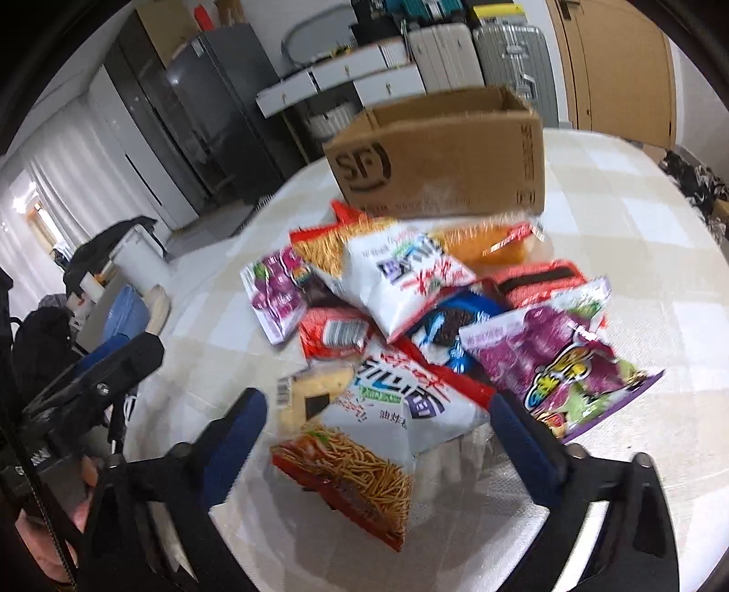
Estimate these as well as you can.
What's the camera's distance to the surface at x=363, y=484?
101 millimeters
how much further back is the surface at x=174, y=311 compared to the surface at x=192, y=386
328 millimeters
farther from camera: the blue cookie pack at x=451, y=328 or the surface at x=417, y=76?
The surface at x=417, y=76
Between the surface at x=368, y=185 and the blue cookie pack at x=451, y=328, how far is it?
180 millimeters
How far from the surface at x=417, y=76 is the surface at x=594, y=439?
1555 millimeters
